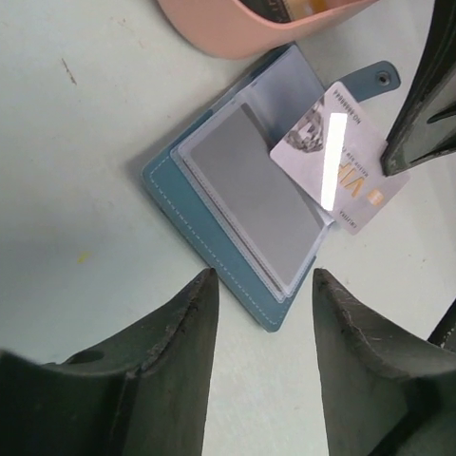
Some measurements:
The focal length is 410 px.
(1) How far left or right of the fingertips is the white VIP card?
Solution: Right by 37 mm.
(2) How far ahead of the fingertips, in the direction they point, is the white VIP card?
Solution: 100 mm.
